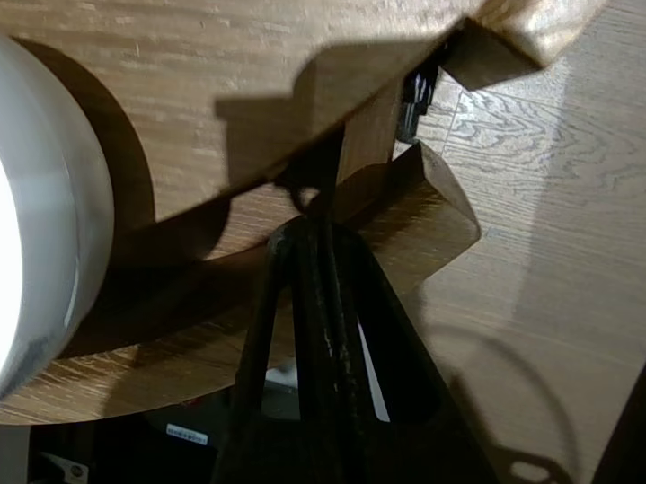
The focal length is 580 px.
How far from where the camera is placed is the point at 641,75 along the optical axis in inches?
25.43

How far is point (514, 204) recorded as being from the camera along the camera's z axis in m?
0.695

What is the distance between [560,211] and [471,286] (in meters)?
0.130

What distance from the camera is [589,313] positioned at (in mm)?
704

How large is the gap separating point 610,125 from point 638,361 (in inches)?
10.66

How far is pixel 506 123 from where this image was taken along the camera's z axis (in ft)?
2.232

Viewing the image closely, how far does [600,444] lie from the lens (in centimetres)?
73.0

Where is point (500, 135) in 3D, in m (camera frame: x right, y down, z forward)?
(0.198, -0.120, 0.684)

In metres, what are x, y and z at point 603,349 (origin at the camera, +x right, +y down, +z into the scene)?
(0.320, 0.125, 0.709)

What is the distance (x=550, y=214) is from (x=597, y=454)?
0.300m

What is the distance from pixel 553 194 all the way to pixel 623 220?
78mm

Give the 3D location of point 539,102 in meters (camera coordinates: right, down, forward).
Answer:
(0.235, -0.153, 0.670)

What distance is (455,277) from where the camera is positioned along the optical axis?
0.721m

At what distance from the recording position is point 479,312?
727 mm

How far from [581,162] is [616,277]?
13.7cm

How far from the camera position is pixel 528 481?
75.8cm

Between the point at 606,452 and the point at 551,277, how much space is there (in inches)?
8.86

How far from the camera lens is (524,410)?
29.20 inches
